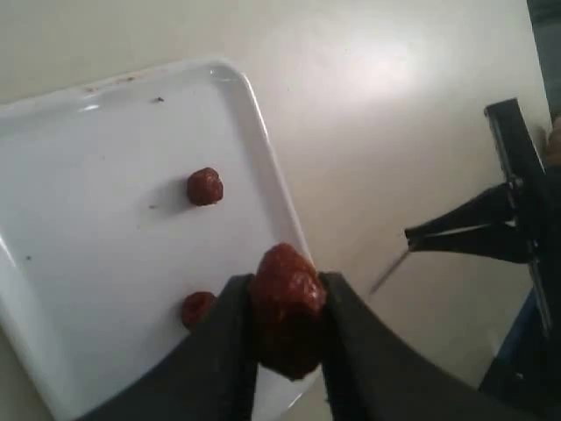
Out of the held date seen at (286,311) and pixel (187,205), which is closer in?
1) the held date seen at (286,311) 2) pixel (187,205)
1
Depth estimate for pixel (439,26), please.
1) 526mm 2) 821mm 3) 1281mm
1
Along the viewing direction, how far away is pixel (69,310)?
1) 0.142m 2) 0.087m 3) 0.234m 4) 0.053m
3
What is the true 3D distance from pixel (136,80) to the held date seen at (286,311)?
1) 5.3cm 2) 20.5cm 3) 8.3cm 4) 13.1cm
2
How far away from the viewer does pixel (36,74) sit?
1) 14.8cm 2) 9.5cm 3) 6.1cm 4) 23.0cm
4
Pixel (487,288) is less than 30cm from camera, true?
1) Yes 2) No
2
